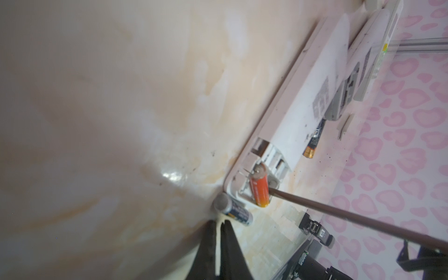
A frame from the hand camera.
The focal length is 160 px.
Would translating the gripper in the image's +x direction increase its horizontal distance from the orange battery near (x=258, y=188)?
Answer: Nope
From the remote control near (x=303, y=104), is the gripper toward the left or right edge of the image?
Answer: Left
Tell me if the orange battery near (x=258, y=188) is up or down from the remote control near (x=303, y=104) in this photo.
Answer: Down
